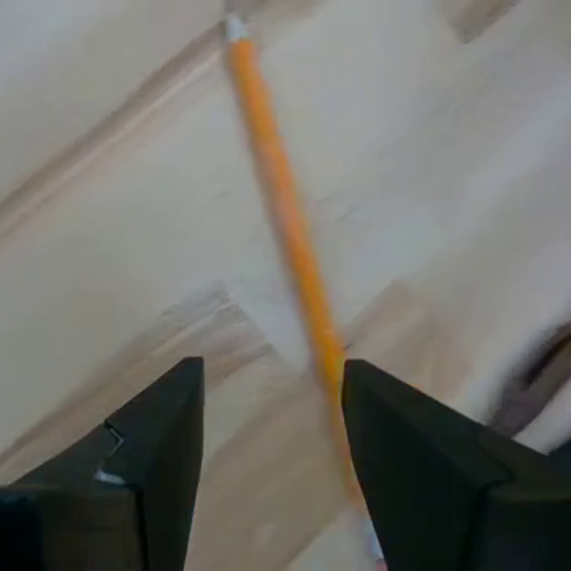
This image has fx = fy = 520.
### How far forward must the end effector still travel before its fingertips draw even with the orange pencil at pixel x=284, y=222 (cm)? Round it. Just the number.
7

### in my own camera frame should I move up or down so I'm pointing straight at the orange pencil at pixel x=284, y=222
up

